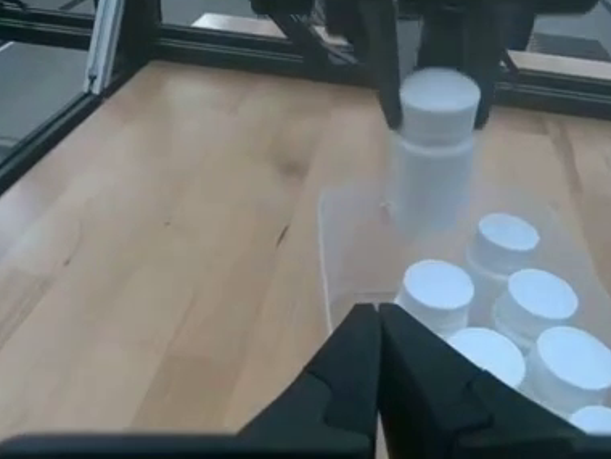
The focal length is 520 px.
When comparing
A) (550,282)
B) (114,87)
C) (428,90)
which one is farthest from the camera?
(114,87)

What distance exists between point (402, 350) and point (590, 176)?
49.2 cm

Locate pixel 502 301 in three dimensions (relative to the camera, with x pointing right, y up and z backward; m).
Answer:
(0.102, -0.038, -0.265)

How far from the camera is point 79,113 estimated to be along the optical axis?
53.8 centimetres

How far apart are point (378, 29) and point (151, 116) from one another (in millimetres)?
357

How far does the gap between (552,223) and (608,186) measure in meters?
0.099

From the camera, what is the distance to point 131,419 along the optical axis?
0.274 meters

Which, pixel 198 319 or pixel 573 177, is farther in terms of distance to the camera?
pixel 573 177

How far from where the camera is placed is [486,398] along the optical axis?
0.215ft

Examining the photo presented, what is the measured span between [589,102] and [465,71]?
1.389 feet

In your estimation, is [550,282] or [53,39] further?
[53,39]

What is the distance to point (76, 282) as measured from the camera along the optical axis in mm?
352

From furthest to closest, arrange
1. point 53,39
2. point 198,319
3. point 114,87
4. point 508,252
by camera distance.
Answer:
point 53,39
point 114,87
point 198,319
point 508,252

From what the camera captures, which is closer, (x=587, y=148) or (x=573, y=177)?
(x=573, y=177)

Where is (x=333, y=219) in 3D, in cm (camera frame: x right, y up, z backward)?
(2.3, 0.7, -41.6)

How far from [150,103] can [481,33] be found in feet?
1.334

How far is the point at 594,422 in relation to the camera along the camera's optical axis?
0.198 metres

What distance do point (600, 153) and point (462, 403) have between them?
0.556 meters

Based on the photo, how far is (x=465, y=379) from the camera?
0.071 metres

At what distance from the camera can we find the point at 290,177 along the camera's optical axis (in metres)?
0.464

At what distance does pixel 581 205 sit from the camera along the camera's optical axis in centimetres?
45.3

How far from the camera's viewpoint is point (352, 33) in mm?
263

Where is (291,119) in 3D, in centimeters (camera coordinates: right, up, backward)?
(-1.4, 11.4, -55.4)
